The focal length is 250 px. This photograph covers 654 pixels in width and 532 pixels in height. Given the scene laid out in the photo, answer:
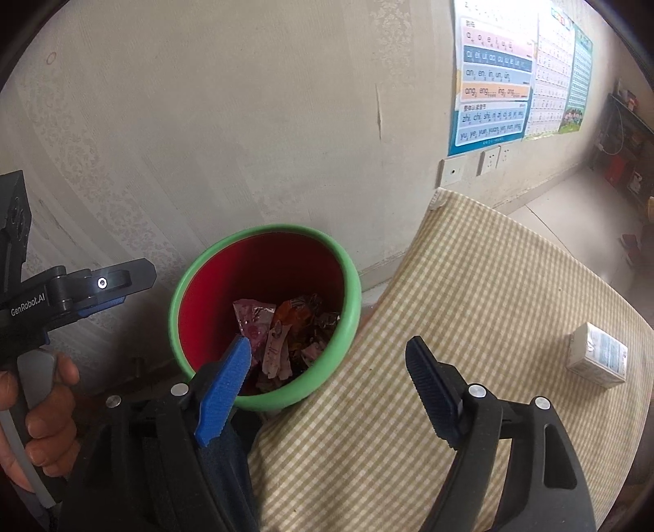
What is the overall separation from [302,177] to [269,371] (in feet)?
1.084

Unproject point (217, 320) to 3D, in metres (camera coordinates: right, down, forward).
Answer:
(-0.179, 0.073, 0.376)

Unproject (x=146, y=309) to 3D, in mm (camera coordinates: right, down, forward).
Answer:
(-430, 81, 482)

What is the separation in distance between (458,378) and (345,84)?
1.342 feet

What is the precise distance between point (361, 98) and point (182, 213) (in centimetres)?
35.7

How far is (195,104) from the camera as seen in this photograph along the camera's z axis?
0.810 feet

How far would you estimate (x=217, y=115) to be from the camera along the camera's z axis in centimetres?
27.5

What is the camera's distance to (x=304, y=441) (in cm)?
20.8

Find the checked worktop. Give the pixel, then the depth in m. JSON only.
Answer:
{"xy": [470, 327], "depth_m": 0.244}

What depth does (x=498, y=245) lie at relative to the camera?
293mm

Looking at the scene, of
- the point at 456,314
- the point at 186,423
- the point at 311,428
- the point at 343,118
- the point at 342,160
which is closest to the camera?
the point at 186,423

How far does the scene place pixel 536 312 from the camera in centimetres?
23.2

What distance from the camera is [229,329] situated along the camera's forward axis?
406 millimetres

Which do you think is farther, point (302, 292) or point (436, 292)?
point (302, 292)

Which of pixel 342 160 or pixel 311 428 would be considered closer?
pixel 311 428

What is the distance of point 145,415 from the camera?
0.058m

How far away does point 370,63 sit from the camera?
0.289 meters

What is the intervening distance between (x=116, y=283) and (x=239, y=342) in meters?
0.079

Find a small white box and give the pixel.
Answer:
[598, 355]
